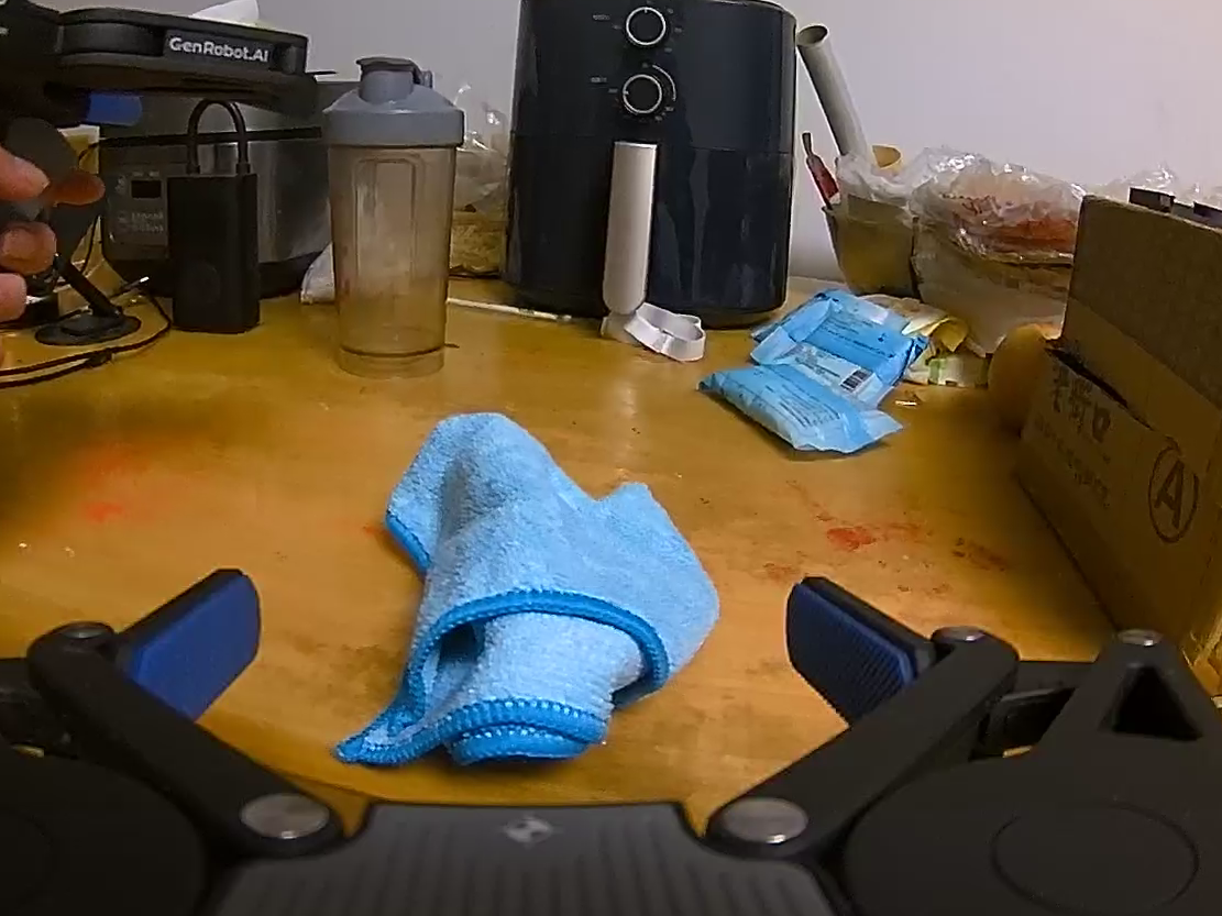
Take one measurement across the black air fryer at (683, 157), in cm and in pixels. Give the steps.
Actual size ≈ 25.2 cm
Edges: (513, 148), (792, 164)
Size in the image = √((792 − 513)² + (164 − 148)²) = 279 px
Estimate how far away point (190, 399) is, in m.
0.50
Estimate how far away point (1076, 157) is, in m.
0.94
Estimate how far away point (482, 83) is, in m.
1.12
